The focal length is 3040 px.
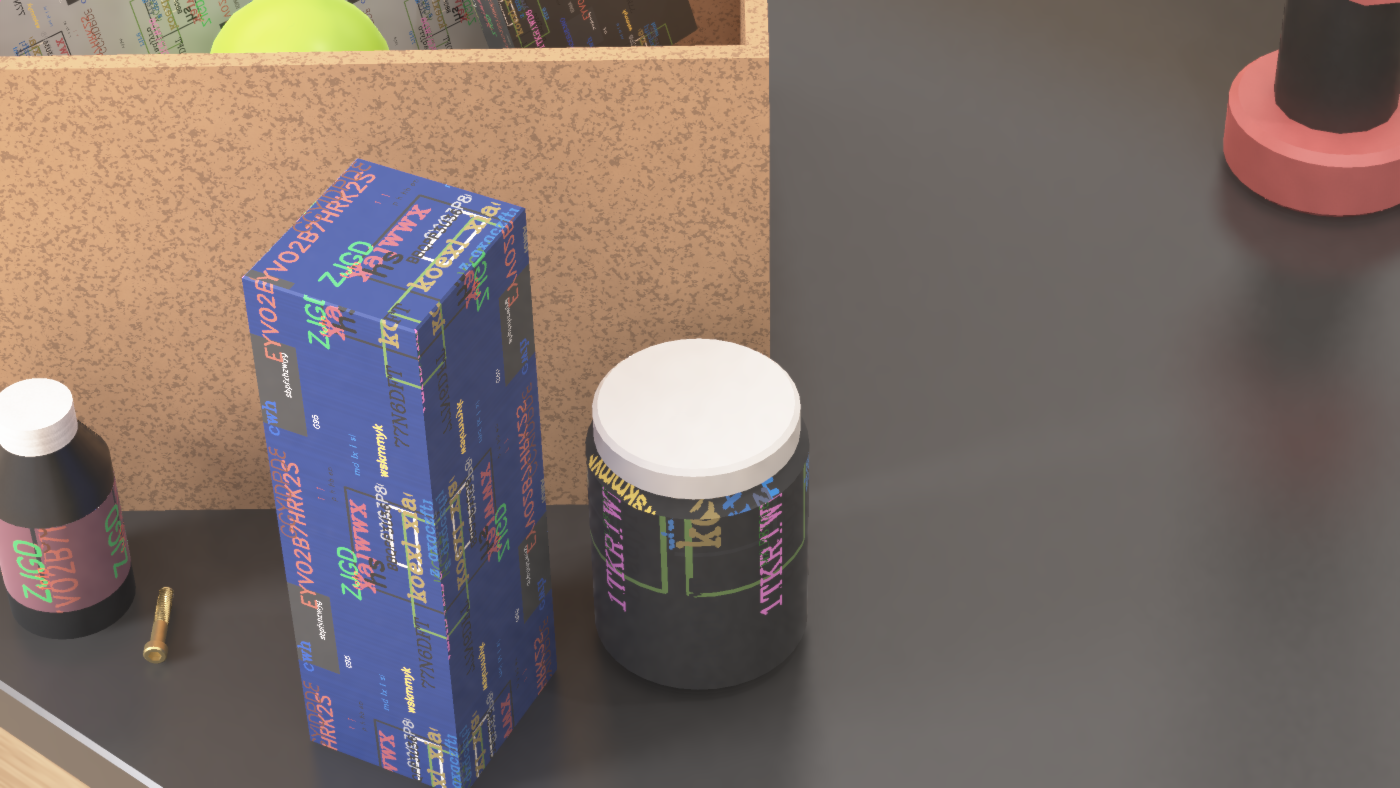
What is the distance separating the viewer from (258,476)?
1.237 m

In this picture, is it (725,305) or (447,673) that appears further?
(725,305)

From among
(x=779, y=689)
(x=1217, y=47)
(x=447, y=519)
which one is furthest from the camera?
(x=1217, y=47)

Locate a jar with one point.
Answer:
[698,513]

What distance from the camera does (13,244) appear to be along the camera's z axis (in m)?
1.158

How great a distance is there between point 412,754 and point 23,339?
230mm

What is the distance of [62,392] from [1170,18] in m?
0.620

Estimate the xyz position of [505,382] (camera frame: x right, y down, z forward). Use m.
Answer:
(-0.067, -0.004, 1.055)

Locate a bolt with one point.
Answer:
(160, 628)

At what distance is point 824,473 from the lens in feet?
4.132

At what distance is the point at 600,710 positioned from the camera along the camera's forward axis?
1161mm

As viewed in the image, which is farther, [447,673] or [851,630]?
[851,630]

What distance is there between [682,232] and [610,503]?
0.367 ft

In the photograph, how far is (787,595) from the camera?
3.773ft

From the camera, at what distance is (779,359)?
1.315 metres

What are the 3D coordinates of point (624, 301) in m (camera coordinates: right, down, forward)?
(-0.029, -0.036, 1.177)

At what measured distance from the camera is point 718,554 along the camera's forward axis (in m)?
1.114

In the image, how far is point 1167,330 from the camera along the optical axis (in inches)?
52.16

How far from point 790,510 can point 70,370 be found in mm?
296
